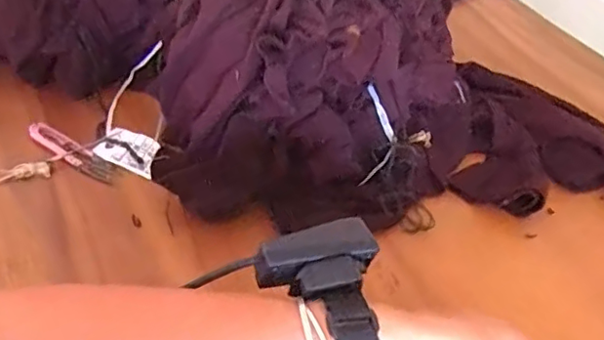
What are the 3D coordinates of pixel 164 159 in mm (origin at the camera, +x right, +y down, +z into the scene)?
(-113, -8, 476)

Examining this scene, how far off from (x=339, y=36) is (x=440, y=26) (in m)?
0.114

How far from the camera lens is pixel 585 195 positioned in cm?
55.7

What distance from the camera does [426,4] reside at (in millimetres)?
531

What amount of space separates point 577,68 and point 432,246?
33.1 cm

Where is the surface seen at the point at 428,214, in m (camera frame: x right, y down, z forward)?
(0.108, 0.038, 0.508)

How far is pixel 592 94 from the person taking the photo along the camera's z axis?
0.670m

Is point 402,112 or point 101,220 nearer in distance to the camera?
point 101,220

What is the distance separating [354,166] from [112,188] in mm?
202

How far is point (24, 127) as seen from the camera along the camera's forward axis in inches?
19.89

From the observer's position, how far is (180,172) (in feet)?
1.545

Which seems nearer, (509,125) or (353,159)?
(353,159)

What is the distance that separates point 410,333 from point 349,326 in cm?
3.7

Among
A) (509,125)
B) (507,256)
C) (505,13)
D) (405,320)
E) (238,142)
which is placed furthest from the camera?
(505,13)

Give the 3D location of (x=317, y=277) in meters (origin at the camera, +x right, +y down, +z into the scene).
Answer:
(0.008, 0.058, 0.316)

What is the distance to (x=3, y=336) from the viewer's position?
246mm

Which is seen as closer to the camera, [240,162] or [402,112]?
[240,162]

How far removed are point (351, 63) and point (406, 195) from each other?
12.5 cm

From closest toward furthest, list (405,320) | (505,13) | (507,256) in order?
(405,320), (507,256), (505,13)

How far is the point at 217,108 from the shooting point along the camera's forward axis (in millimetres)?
447

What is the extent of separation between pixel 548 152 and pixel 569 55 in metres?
0.173

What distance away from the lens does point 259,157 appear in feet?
1.499

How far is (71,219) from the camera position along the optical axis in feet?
1.486
